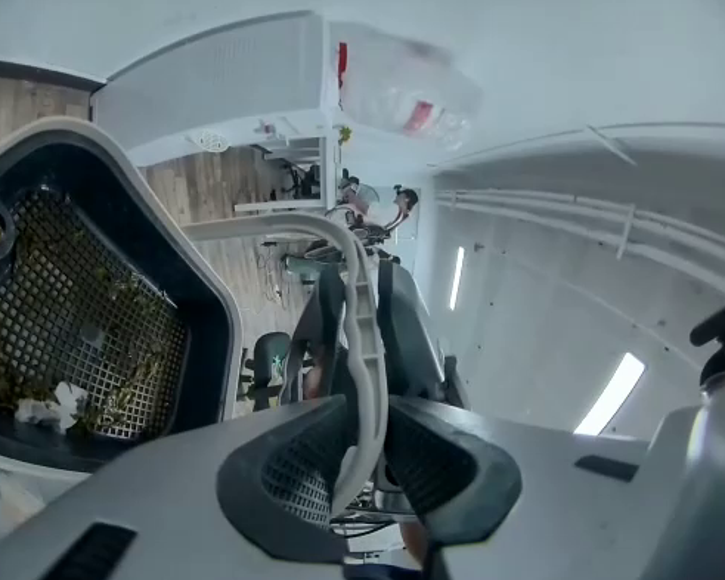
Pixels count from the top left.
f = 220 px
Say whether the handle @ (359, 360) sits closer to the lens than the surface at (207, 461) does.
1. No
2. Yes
1.
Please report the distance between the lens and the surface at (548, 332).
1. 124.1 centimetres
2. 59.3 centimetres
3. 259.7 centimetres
3.
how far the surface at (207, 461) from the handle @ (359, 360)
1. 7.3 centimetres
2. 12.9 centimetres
1.
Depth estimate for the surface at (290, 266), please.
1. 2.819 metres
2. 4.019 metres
1.
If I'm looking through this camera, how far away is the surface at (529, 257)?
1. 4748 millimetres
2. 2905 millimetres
2.
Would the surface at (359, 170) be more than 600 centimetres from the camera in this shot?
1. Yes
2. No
2.
